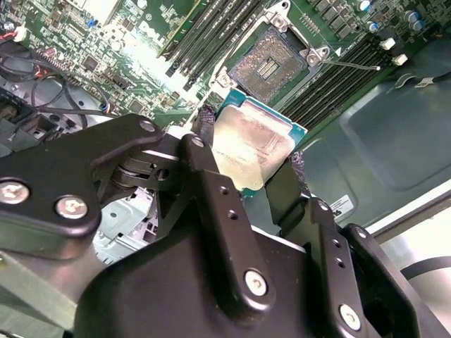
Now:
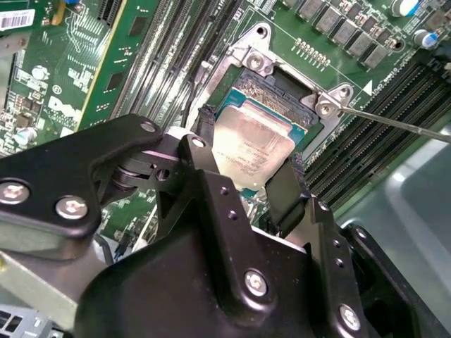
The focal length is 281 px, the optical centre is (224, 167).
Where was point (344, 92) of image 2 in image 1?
[324, 52]
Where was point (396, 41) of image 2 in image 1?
[357, 25]
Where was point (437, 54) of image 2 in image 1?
[376, 35]
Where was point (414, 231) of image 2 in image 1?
[351, 138]
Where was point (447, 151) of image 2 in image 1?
[376, 98]
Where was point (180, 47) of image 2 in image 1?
[236, 4]
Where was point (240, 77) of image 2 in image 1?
[267, 30]
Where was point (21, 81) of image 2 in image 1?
[126, 6]
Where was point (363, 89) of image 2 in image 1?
[335, 52]
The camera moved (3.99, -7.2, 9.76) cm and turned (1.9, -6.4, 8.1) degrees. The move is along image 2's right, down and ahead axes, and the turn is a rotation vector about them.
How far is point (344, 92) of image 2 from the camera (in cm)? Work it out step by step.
Match in image 1: (324, 52)
Lens distortion: small
With the camera's turn undone = (324, 52) rotated by (-1.9, 6.4, -8.1) degrees = (342, 42)
Parallax in y = 42 - 92 = -50 px
Pixels from centre = 42 - 167 = -125 px
Depth = (focal length * move down - pixels from centre * move ahead) / parallax = (281 * (-7.2) - (-125) * 9.76) / (-50) = (-2023.2 - (-1220)) / (-50) = -803.2 / (-50) = 16.1 cm
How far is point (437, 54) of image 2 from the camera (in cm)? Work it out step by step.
Match in image 1: (376, 35)
Lens distortion: small
With the camera's turn undone = (376, 35) rotated by (-1.9, 6.4, -8.1) degrees = (395, 15)
Parallax in x = 395 - 437 = -42 px
Pixels from centre = 395 - 224 = 171 px
Depth = (focal length * move right - pixels from centre * move ahead) / parallax = (281 * 3.99 - 171 * 9.76) / (-42) = (1121.19 - 1668.96) / (-42) = -547.77 / (-42) = 13.0 cm
